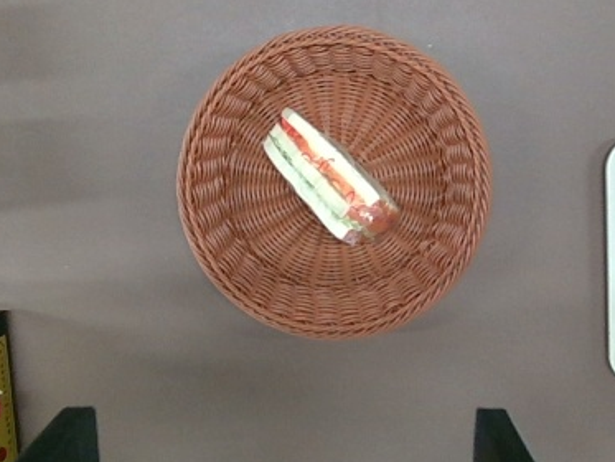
### What's the distance from my viewpoint to the point at (x=507, y=264)? Reply in plain English.
63.2 centimetres, roughly.

### What's the range from the camera to the point at (x=291, y=37)? Reply in plain English.
Roughly 55.1 centimetres from the viewpoint.

### Next, the distance between the point at (x=121, y=197) and the point at (x=129, y=86). Reply in plain English.
I'd say 10.7 centimetres.

